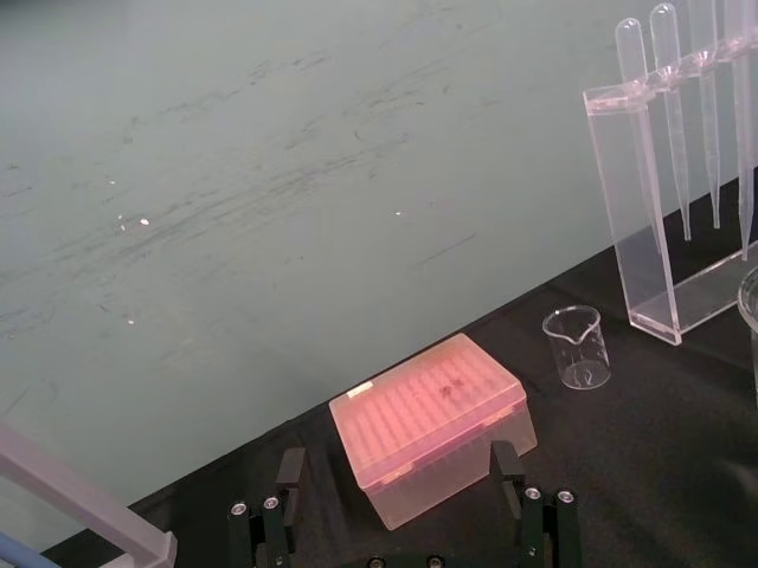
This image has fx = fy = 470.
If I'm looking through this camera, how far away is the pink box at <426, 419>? approximately 0.297 m
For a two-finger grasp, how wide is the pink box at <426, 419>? approximately 0.115 m
